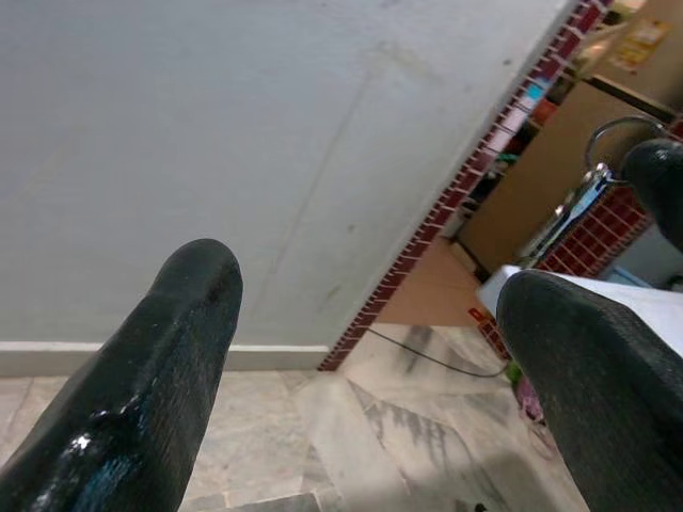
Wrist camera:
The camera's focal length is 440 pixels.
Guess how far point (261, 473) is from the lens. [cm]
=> roughly 91.7 centimetres
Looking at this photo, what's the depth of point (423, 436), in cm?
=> roughly 121.1 centimetres
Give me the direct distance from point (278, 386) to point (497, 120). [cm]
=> roughly 81.6 centimetres
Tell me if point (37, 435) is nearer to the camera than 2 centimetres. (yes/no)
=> no
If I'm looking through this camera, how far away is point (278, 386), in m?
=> roughly 1.110 metres
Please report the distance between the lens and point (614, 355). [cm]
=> roughly 6.7 centimetres
